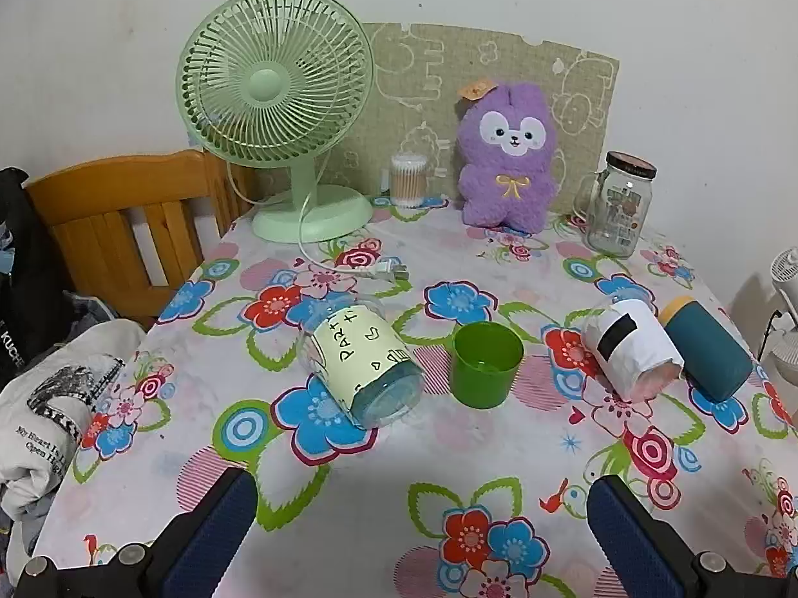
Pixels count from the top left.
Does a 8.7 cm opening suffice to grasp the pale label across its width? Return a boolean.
true
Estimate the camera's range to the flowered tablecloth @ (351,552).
21.8 cm
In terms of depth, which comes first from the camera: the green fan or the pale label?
the pale label
